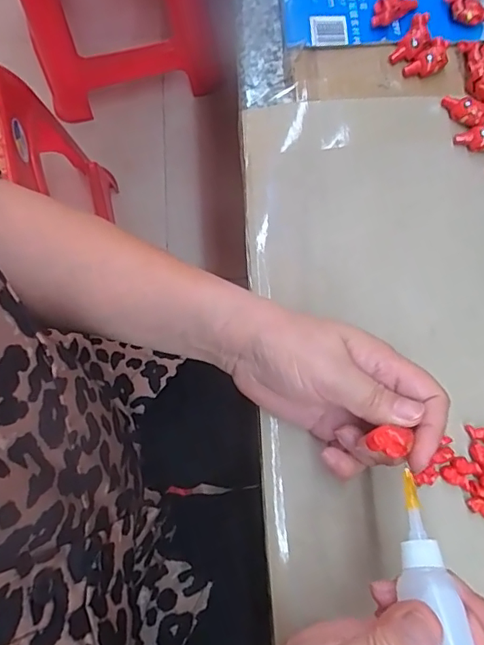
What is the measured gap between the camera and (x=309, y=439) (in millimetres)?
315

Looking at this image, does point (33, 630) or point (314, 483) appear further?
point (314, 483)

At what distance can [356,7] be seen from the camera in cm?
36.6

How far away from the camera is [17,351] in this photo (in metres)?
0.226

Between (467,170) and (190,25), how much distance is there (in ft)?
2.742

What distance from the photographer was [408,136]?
0.350 meters

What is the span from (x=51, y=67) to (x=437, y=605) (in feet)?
3.933

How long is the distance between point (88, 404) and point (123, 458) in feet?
0.135

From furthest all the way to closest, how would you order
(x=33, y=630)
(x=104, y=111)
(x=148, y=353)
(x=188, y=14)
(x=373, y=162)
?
(x=104, y=111)
(x=188, y=14)
(x=148, y=353)
(x=373, y=162)
(x=33, y=630)

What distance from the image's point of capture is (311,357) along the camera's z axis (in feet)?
0.853

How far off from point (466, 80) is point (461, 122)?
1.36 inches

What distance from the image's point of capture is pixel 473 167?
34.6 cm

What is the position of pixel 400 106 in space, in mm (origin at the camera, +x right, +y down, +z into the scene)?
(112, -152, 355)

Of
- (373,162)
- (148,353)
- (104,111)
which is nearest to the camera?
(373,162)

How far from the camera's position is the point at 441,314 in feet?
1.084

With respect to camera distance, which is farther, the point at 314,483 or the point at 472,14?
the point at 472,14

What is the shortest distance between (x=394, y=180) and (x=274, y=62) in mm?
125

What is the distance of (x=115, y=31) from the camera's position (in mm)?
1228

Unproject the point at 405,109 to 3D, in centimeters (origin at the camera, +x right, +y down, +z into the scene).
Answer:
(11.5, -15.0, 35.5)

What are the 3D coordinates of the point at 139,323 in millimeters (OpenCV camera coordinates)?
(-60, 0, 302)

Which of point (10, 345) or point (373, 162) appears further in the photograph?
point (373, 162)

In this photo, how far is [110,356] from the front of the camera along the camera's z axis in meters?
0.447

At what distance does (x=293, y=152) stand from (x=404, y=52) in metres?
0.109
